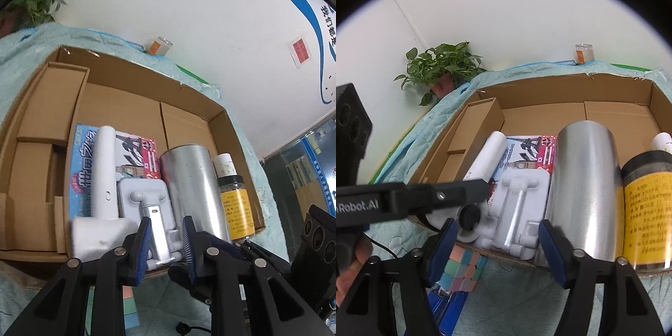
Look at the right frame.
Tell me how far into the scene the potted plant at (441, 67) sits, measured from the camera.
About 62.1 cm from the camera.

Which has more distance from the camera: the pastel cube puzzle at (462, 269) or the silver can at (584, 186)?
I'd go with the pastel cube puzzle.

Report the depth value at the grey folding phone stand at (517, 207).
It's 16.5 cm away.

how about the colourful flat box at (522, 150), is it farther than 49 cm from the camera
no

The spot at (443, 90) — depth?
The spot at (443, 90) sits about 75.3 cm away.

